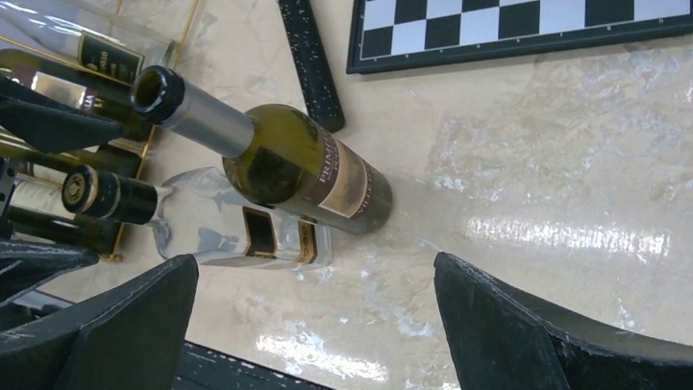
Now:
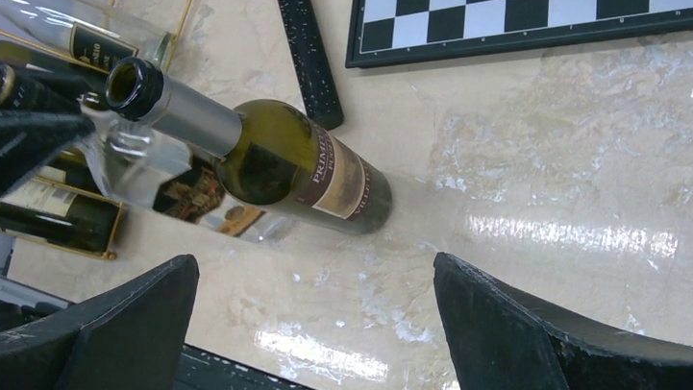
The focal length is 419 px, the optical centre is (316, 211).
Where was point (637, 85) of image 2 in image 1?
[624, 89]
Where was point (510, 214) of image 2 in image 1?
[506, 212]
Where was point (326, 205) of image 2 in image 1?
[331, 204]
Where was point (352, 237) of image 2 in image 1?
[354, 237]
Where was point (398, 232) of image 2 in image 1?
[399, 231]
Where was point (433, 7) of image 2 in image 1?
[429, 15]
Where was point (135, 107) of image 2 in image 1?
[159, 111]
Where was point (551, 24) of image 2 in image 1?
[542, 31]
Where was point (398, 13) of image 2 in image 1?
[396, 21]
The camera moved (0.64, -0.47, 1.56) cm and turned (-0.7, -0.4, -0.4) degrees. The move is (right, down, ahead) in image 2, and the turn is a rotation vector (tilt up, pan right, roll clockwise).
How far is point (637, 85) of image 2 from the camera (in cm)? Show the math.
Match in image 1: (624, 89)
Lens distortion: small
Without the rotation = (624, 89) rotated by (0.7, 0.4, 0.4) degrees = (631, 85)
Disparity in x = 631 − 637 = -6 px, too small to triangulate
Depth by eye ≈ 34.3 cm
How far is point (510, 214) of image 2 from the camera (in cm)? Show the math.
Match in image 1: (506, 212)
Lens distortion: small
Without the rotation = (506, 212) rotated by (0.7, 0.4, 0.4) degrees = (510, 208)
Disparity in y = 208 − 214 = -6 px, too small to triangulate
Depth by eye ≈ 37.1 cm
